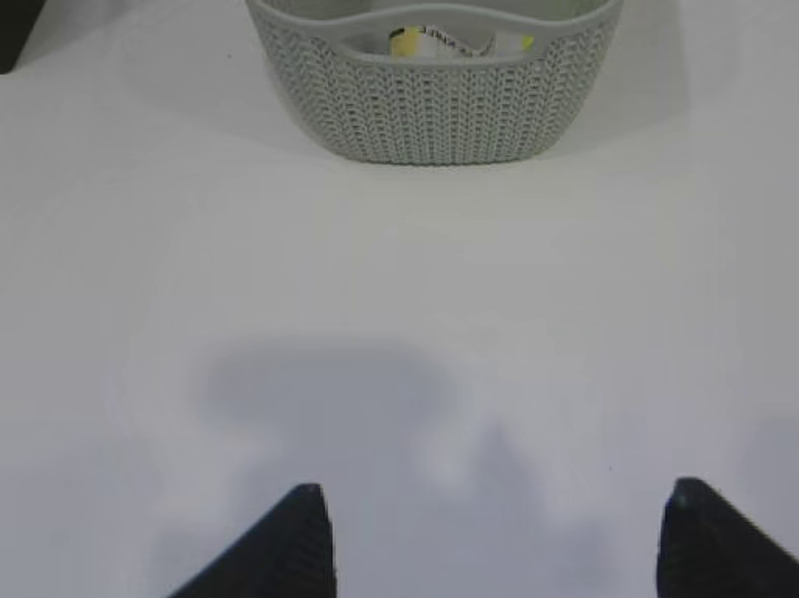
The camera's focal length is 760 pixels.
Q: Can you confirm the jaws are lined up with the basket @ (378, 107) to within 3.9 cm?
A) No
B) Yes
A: A
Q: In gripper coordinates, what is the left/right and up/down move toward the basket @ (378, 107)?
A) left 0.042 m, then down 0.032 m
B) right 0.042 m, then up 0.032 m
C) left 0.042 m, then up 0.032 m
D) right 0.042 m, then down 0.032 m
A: C
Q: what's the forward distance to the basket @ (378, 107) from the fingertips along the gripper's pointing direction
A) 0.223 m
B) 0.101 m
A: A
